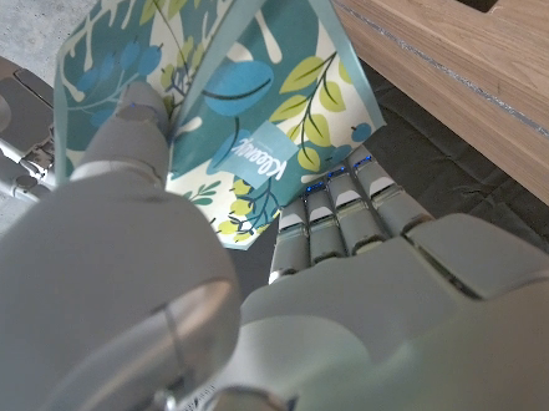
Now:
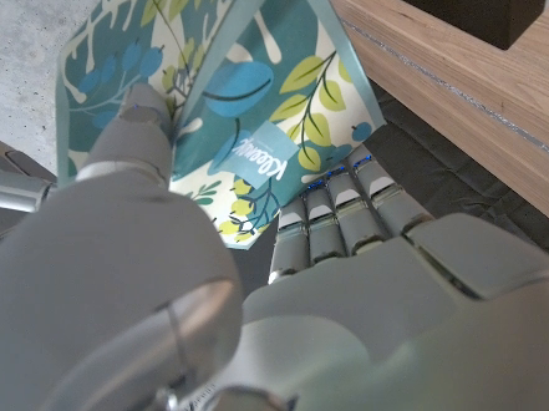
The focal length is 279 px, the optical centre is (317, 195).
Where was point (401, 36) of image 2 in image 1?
[398, 19]
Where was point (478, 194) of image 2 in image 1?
[477, 182]
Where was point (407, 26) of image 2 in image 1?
[403, 7]
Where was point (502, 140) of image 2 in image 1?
[499, 124]
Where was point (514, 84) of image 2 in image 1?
[509, 62]
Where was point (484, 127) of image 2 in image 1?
[482, 112]
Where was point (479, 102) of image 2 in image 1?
[476, 85]
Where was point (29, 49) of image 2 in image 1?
[27, 35]
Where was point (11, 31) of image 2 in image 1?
[10, 17]
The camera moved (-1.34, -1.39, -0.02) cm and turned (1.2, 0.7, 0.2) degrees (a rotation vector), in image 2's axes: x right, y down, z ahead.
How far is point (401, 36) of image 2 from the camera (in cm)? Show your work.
In image 1: (398, 19)
Lens distortion: small, but non-square pixels can throw off triangulation
Estimated depth ≈ 45.4 cm
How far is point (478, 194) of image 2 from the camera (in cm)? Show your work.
In image 1: (477, 182)
Lens distortion: small
Corrected for the turn = (477, 182) rotated by (-1.2, -0.7, -0.2) degrees = (472, 187)
Parallax in y = 187 - 194 = -7 px, too small to triangulate
Estimated depth ≈ 62.5 cm
